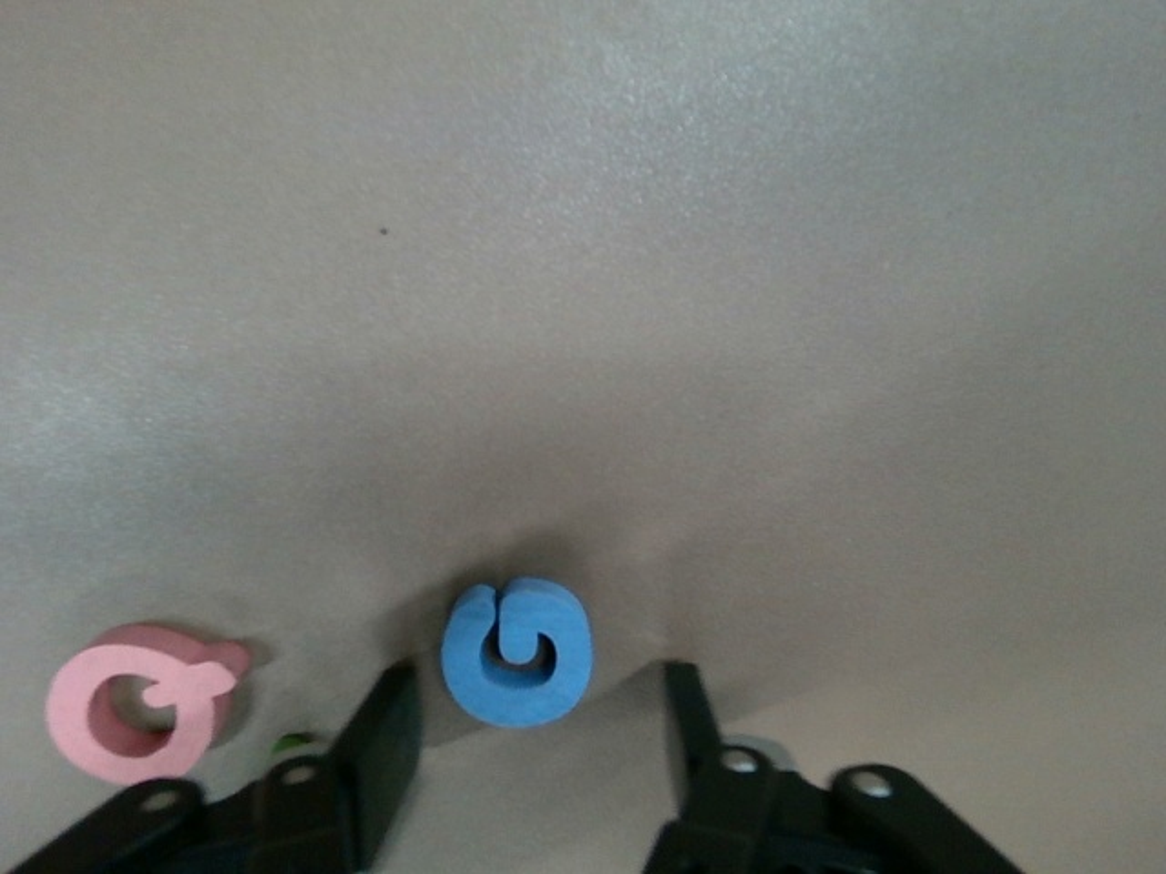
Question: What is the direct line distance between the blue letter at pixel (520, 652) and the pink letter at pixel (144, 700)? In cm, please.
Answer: 8.1

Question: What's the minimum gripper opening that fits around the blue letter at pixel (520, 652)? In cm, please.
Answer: 3.1

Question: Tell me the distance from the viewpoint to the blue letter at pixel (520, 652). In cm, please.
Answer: 14.4

